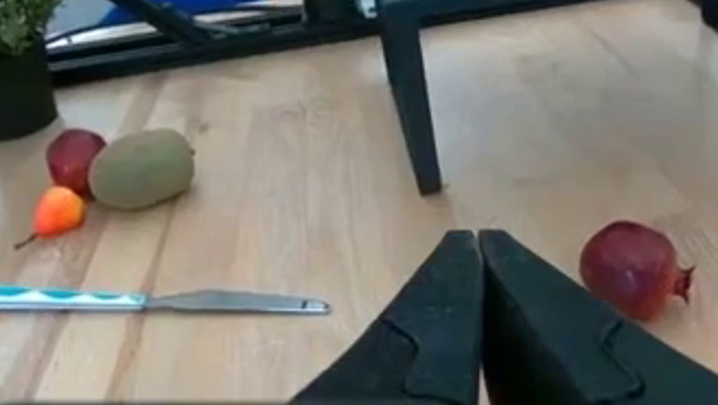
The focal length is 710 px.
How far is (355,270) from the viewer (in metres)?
0.425

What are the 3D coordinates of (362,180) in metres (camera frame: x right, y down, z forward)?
(0.003, -0.016, 0.504)

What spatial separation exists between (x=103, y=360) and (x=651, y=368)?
0.376 m

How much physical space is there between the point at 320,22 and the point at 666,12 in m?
0.353

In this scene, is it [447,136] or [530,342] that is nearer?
[530,342]

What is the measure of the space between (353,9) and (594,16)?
0.821ft

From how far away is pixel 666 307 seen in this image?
0.356 m

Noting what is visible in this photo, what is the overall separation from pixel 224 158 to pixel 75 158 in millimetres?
107

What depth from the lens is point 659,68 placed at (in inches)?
22.74

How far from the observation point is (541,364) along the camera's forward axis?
7.0cm

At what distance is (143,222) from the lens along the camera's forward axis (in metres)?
0.506

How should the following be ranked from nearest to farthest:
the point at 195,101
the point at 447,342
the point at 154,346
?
the point at 447,342, the point at 154,346, the point at 195,101

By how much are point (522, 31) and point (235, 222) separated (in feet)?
1.204

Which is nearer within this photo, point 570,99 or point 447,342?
point 447,342

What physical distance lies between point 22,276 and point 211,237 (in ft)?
0.396

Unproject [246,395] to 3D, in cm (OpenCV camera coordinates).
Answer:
(-5.4, 9.3, 35.8)

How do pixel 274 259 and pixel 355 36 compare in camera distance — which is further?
pixel 355 36

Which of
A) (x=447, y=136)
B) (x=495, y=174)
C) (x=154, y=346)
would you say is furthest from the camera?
(x=447, y=136)

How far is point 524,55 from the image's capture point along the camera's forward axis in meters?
0.641

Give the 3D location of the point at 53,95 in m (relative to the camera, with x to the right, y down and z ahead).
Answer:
(-0.288, -0.103, 0.680)

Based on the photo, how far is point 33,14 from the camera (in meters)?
0.589

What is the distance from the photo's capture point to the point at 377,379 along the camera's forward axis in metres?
0.063

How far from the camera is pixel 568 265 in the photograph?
15.54 inches
